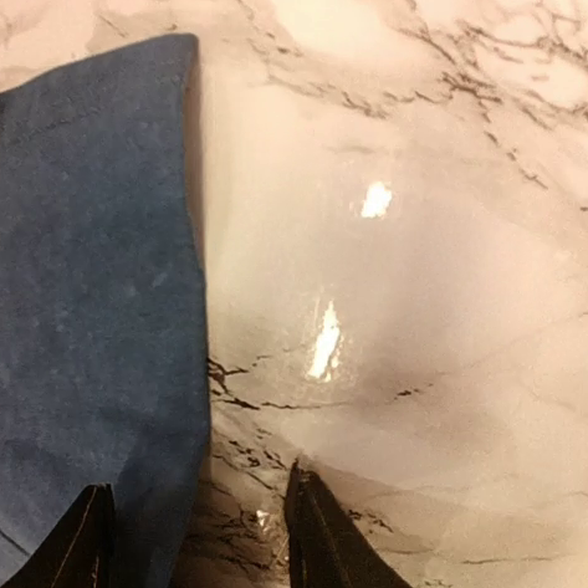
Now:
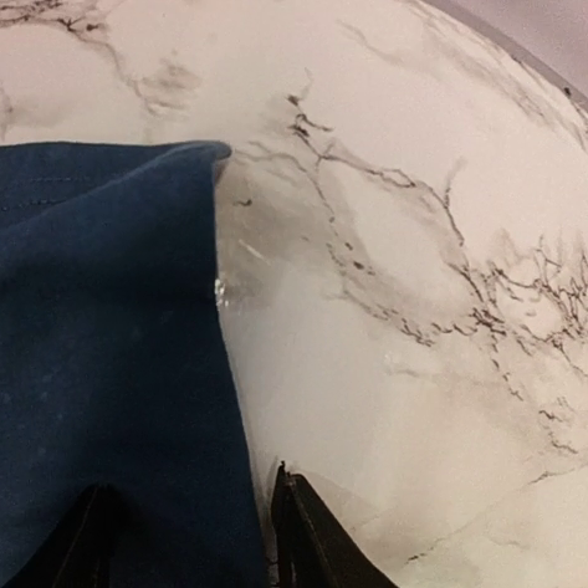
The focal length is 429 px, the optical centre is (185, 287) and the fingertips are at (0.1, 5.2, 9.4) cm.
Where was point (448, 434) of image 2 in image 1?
[432, 222]
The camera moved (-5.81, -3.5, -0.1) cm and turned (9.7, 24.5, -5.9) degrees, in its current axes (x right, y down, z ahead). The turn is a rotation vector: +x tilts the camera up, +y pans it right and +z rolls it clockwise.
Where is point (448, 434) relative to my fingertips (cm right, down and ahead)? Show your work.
Match in image 1: (432, 222)
Lens distortion: too large to triangulate
Depth: about 9.8 cm
Right of the camera: about 7.2 cm
Down from the camera: about 4.0 cm
From the fingertips = (right, down, depth) - fingertips = (7.2, 4.0, 9.8) - (0.1, 5.2, 9.4) = (7.1, -1.2, 0.4) cm
Between the fingers? no
